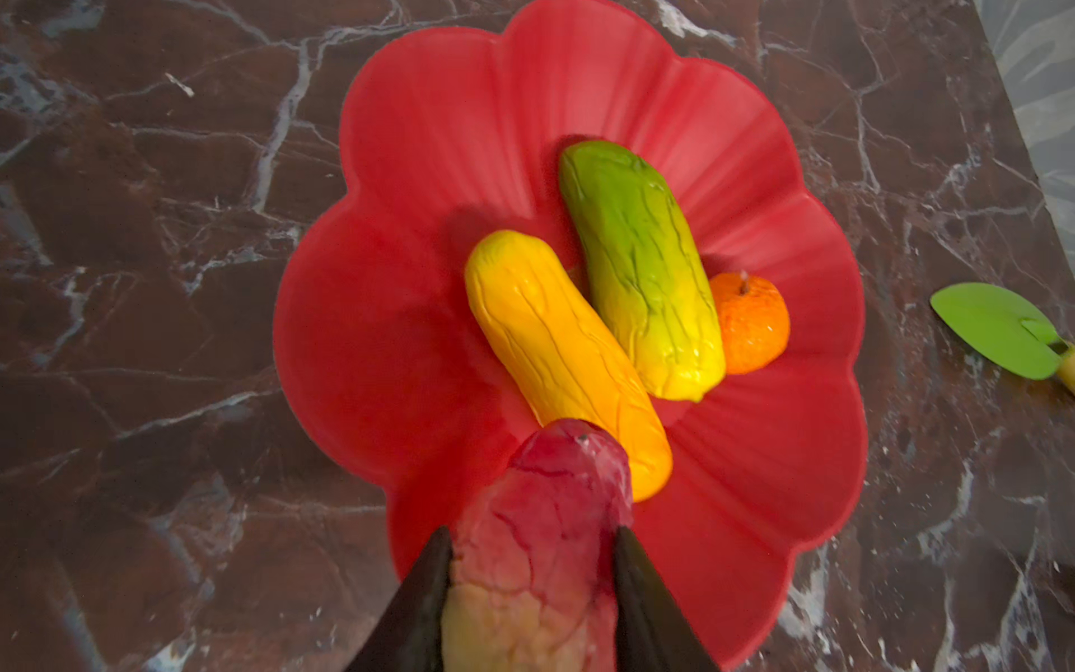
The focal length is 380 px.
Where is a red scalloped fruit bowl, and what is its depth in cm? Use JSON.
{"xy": [407, 292], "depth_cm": 14.7}
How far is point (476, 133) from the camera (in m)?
0.164
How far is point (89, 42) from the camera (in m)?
0.149
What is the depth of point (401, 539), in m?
0.111
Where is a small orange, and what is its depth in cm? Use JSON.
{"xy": [751, 322], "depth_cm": 17.6}
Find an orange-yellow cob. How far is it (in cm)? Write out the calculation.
Position in the image: (564, 373)
Edges: (479, 242), (656, 492)
Size in pixels = √((656 - 479)² + (492 - 242)²) = 306 px
Real size ≈ 11.8 cm
Distance from the camera = focal length · real size / size in pixels = 380 · 11.8 / 306 = 14.7 cm
